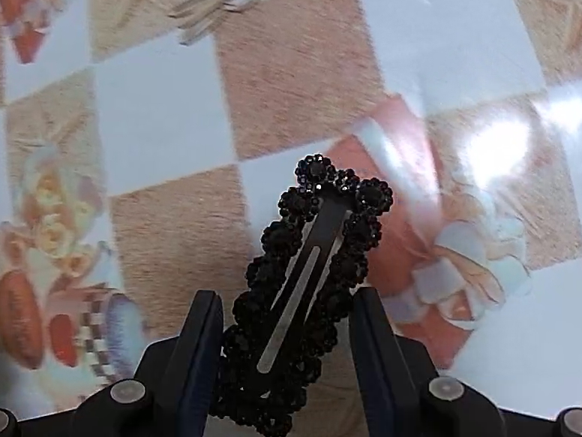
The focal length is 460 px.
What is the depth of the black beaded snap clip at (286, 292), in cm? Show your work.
Actual size ≈ 2.8 cm
Endpoints: (246, 274), (343, 318)
Size in the image = √((343 - 246)² + (318 - 274)²) = 107 px
Depth = focal length × actual size / size in the image = 460 × 2.8 / 107 = 12.0 cm
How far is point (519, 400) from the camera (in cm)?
14.9
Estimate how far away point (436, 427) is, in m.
0.07
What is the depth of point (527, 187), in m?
0.16
